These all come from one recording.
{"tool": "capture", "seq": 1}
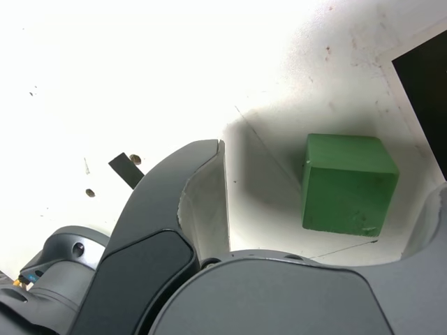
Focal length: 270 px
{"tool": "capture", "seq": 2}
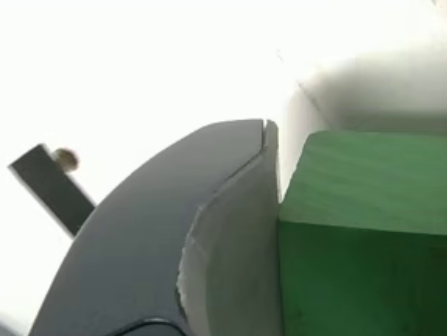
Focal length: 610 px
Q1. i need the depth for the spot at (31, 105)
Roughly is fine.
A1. Somewhere near 21 centimetres.

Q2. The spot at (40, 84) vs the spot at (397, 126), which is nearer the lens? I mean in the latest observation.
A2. The spot at (397, 126), I think.

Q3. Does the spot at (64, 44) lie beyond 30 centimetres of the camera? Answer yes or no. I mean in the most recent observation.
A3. no

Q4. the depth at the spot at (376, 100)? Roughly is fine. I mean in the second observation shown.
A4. Looks like 17 centimetres.

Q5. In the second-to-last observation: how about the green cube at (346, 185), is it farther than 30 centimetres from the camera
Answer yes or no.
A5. no

